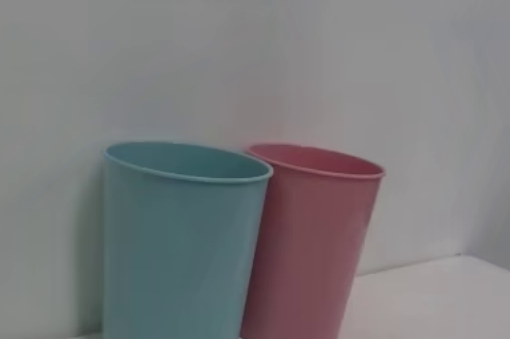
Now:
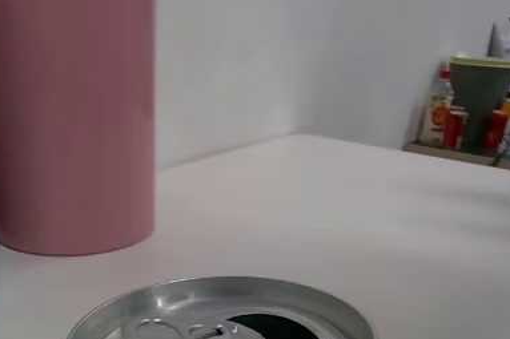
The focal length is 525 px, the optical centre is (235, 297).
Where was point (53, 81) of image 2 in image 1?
[299, 246]
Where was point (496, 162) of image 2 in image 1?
out of view
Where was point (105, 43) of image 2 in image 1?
[338, 226]
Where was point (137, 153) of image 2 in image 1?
[340, 292]
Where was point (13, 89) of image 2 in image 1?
[273, 246]
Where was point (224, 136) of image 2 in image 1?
[399, 256]
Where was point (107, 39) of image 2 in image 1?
[340, 224]
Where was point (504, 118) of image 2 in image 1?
out of view
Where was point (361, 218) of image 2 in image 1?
out of view
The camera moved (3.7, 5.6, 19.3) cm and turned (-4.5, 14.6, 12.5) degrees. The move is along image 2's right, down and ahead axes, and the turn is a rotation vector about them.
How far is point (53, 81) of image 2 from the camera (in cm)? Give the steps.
Match in image 1: (299, 246)
Lens distortion: small
Corrected for the turn = (299, 246) rotated by (4.5, -14.6, -12.5) degrees = (148, 206)
Disparity in y = 206 - 81 = 125 px
Pixels from centre = 206 - 297 = -91 px
Depth = (focal length × move down - pixels from centre × move ahead) / disparity = (525 × 5.6 - (-91) × 19.3) / 125 = (2940 - (-1756.3)) / 125 = 4696.3 / 125 = 37.6 cm
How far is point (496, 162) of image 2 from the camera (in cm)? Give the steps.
Match in image 1: out of view, so can't triangulate
Depth ≈ 148.9 cm
